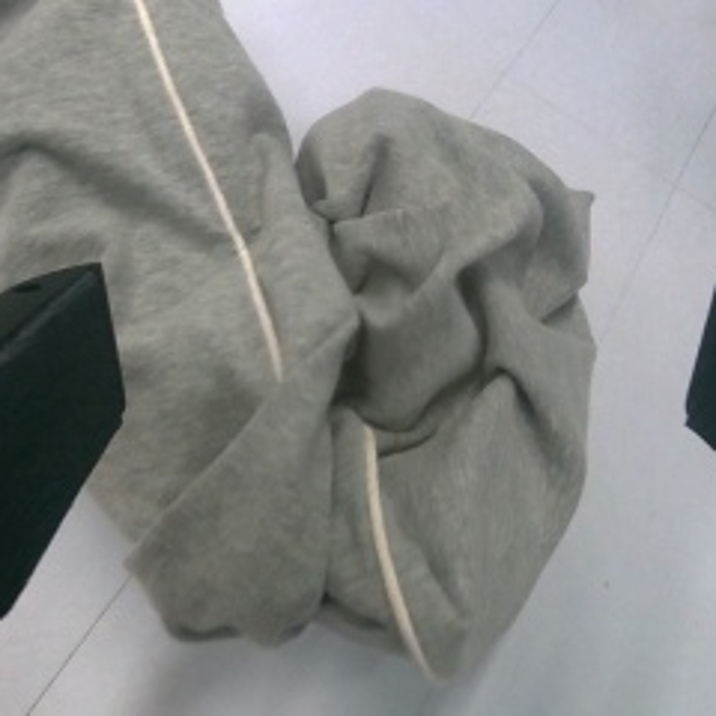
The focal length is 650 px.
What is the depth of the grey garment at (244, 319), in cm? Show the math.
True size ≈ 14.8 cm
Edges: (244, 52), (244, 633)
Size in the image = 633 - 52 = 581 px
Distance = focal length * true size / size in the image = 650 * 14.8 / 581 = 16.6 cm
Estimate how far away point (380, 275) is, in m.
0.159
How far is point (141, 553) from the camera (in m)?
0.142
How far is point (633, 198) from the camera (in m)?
0.277
